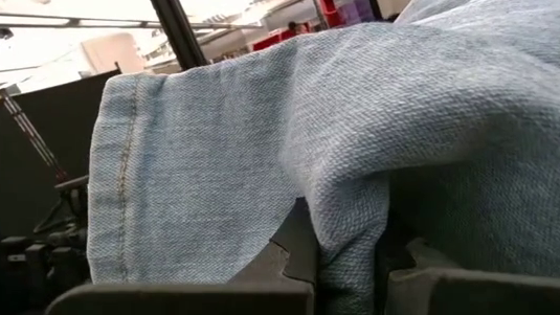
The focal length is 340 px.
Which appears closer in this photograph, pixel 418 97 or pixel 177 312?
pixel 177 312

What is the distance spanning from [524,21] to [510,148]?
0.051 metres

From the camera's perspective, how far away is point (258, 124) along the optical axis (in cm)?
11.9

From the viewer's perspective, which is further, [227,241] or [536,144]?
[227,241]

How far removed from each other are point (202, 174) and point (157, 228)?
0.081ft

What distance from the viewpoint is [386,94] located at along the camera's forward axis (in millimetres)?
77

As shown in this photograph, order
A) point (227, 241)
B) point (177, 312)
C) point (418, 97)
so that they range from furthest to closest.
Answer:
point (227, 241)
point (418, 97)
point (177, 312)

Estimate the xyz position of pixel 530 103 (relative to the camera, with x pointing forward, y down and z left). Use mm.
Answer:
(71, -12, -54)

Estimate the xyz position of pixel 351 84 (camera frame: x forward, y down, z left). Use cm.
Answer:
(8.5, -1.9, -1.8)

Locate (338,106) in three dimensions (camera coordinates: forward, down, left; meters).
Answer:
(0.084, -0.013, -0.015)

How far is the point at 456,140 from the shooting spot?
0.075 meters

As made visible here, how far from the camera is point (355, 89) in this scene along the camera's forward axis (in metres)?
0.083

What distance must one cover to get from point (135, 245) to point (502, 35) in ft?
0.445

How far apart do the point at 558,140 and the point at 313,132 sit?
5.6 cm

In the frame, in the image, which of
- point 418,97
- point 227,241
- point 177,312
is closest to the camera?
point 177,312

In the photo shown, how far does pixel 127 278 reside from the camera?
119 mm

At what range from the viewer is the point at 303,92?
0.098m

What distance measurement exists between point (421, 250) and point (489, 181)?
0.112 ft

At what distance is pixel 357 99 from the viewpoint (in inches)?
3.19

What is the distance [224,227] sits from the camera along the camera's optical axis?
0.391ft

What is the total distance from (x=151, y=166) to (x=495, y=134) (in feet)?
0.360

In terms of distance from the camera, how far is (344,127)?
0.080 metres

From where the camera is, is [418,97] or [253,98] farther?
[253,98]
